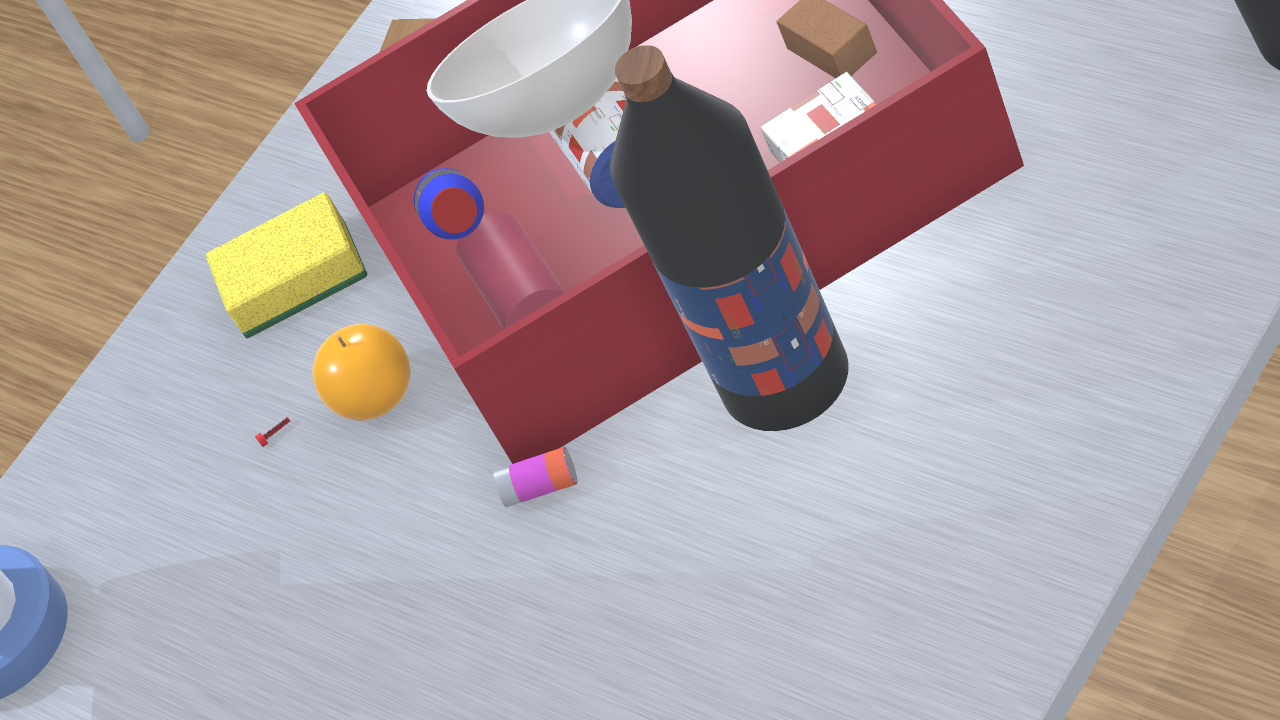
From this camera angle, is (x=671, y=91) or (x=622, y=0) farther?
(x=622, y=0)

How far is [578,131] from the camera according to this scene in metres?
1.994

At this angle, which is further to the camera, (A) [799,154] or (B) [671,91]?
(A) [799,154]

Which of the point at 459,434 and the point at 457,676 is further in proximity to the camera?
the point at 459,434

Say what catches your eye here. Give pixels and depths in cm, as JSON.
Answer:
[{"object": "bottle", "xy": [724, 248], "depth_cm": 172.0}, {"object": "cylinder", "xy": [507, 268], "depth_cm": 195.2}]

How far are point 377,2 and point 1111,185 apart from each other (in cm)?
64.3

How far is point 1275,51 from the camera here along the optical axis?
188.9cm

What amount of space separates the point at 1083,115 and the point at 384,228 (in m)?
0.513

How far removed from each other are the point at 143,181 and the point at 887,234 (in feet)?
6.238

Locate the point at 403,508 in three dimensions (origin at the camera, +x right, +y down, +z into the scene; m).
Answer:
(-0.159, 0.100, 1.923)

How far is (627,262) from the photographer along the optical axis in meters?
1.828

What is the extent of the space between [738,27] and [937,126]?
0.270 metres

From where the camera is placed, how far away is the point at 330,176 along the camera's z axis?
2.138 m

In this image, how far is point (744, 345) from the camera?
1.791m

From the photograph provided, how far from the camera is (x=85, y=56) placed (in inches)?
140.21

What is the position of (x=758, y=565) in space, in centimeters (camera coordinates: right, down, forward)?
(7.5, 13.0, 180.4)

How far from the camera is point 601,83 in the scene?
192.9 centimetres

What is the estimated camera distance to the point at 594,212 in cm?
202.7
